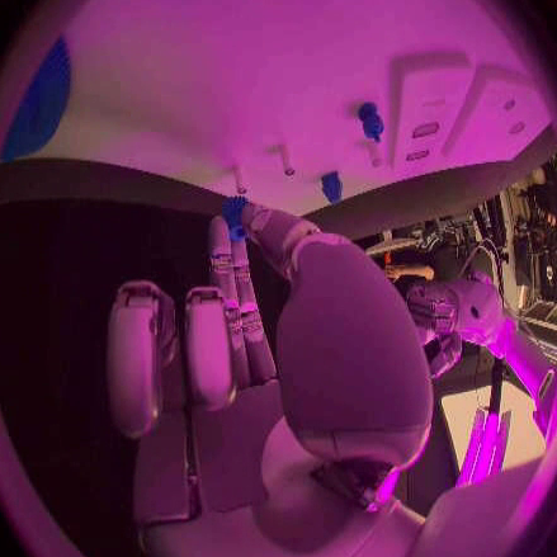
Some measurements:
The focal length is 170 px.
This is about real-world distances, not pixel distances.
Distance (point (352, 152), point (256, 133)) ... 9.0 cm
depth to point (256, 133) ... 10.1 cm
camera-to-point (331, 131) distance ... 10.8 cm
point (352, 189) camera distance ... 21.0 cm
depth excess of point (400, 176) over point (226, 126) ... 8.7 cm
